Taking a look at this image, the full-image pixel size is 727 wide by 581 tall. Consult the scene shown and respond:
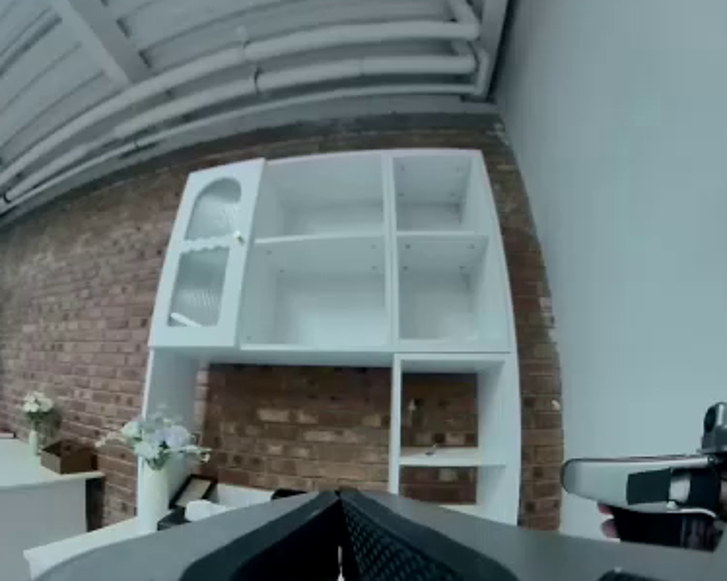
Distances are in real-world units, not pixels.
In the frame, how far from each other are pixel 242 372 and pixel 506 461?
0.862 metres

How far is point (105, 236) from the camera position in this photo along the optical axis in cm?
129.7

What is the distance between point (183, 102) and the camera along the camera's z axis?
1216 mm

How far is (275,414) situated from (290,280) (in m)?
0.469

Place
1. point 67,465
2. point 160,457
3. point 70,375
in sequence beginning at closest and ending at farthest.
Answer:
point 160,457
point 67,465
point 70,375

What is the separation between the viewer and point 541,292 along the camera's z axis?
1015mm

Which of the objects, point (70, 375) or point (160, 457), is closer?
point (160, 457)

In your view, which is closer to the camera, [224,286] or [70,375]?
[224,286]

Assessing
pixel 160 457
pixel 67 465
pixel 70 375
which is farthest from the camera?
pixel 70 375

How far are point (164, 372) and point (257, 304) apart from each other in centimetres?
35.5

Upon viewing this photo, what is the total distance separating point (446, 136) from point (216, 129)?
3.949 feet

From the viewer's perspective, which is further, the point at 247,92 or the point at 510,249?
the point at 247,92

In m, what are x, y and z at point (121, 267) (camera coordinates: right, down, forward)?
(-1.190, -0.164, 1.195)

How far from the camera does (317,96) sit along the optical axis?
1309 mm

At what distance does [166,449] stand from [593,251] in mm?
1260

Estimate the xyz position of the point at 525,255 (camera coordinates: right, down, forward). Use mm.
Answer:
(611, -145, 1072)

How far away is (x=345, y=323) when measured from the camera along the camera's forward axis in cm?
93.9

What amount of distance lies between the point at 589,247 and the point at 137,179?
2.175 m

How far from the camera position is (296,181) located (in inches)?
38.78

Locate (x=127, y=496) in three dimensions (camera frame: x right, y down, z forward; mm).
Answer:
(-946, 802, 766)

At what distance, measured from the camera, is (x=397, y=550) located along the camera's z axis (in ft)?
0.194

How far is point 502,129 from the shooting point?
4.405 feet

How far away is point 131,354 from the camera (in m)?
1.010
